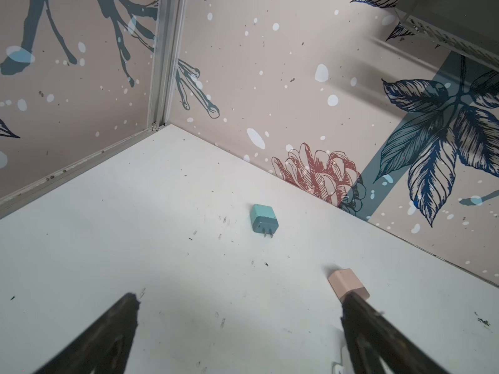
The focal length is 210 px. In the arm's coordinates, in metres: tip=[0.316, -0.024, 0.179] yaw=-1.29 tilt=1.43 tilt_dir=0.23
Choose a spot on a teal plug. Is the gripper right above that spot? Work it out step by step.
Teal plug: pixel (264, 218)
Going straight down, the gripper lands: below the picture
Error right in the picture ≈ 0.105 m
Error up in the picture ≈ 0.220 m
Picture right, in the arm's axes = (cos(yaw), sin(yaw)) = (cos(-1.29), sin(-1.29)) = (0.277, -0.961)
Picture up, in the arm's axes = (-sin(yaw), cos(yaw)) = (0.961, 0.277)
Move = error right * picture right + error up * picture up = 0.105 * (0.277, -0.961) + 0.220 * (0.961, 0.277) = (0.241, -0.040) m
Target = tip + move = (0.316, -0.024) + (0.241, -0.040) = (0.557, -0.064) m
Length of the move = sqrt(0.241^2 + (-0.040)^2) = 0.244 m
Lined up (within 0.02 m)? 0.244 >= 0.02, so no
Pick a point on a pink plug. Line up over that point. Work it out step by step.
Pink plug: pixel (347, 283)
Going straight down, the gripper lands: below the picture
Error right in the picture ≈ 0.234 m
Error up in the picture ≈ 0.131 m
Picture right, in the arm's axes = (cos(yaw), sin(yaw)) = (cos(-1.29), sin(-1.29)) = (0.277, -0.961)
Picture up, in the arm's axes = (-sin(yaw), cos(yaw)) = (0.961, 0.277)
Move = error right * picture right + error up * picture up = 0.234 * (0.277, -0.961) + 0.131 * (0.961, 0.277) = (0.191, -0.189) m
Target = tip + move = (0.316, -0.024) + (0.191, -0.189) = (0.507, -0.213) m
Length of the move = sqrt(0.191^2 + (-0.189)^2) = 0.269 m
Lined up already (within 0.02 m)? 0.269 >= 0.02, so no
